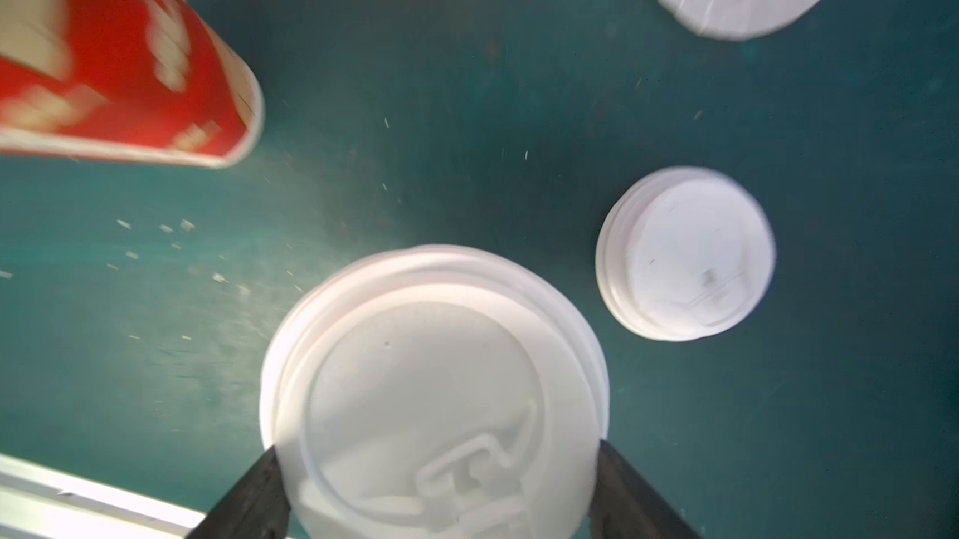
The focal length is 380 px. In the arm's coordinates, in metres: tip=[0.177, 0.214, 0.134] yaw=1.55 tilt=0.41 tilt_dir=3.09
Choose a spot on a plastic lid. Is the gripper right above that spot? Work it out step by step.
Plastic lid: pixel (417, 372)
Where the gripper would land: (430, 476)
Offset right in the picture ~ -0.004 m
Offset up in the picture ~ 0.028 m
Picture right, in the arm's axes = (cos(yaw), sin(yaw)) = (cos(1.55), sin(1.55)) = (0.021, 1.000)
Picture up, in the arm's axes = (-sin(yaw), cos(yaw)) = (-1.000, 0.021)
Move = offset right * picture right + offset up * picture up = -0.004 * (0.021, 1.000) + 0.028 * (-1.000, 0.021) = (-0.028, -0.003) m
New position = tip + move = (0.177, 0.214) + (-0.028, -0.003) = (0.149, 0.211) m
Length of the move = sqrt((-0.028)**2 + (-0.003)**2) = 0.028 m
Lined up (within 0.02 m)? 0.028 >= 0.02, so no
